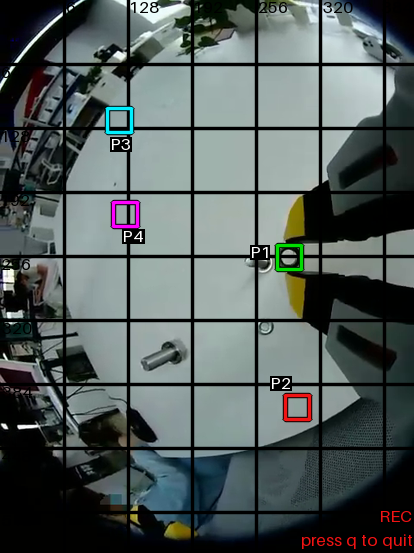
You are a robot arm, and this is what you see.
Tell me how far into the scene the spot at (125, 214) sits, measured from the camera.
about 33.0 centimeters

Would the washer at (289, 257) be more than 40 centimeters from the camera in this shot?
no

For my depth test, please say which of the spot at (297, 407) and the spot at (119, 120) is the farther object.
the spot at (119, 120)

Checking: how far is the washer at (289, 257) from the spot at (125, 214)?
about 30.4 centimeters

